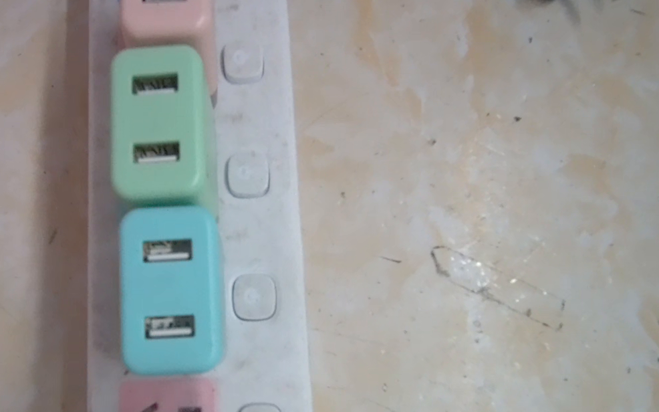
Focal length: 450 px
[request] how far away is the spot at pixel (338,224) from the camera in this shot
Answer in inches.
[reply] 7.8 inches
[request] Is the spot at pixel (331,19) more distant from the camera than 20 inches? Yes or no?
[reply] no
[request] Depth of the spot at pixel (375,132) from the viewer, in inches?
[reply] 8.4 inches
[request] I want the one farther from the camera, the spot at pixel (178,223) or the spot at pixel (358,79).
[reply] the spot at pixel (358,79)
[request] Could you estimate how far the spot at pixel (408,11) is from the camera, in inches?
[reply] 9.1 inches
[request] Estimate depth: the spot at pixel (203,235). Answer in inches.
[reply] 4.4 inches
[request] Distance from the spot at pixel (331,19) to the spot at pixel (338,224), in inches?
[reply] 3.5 inches
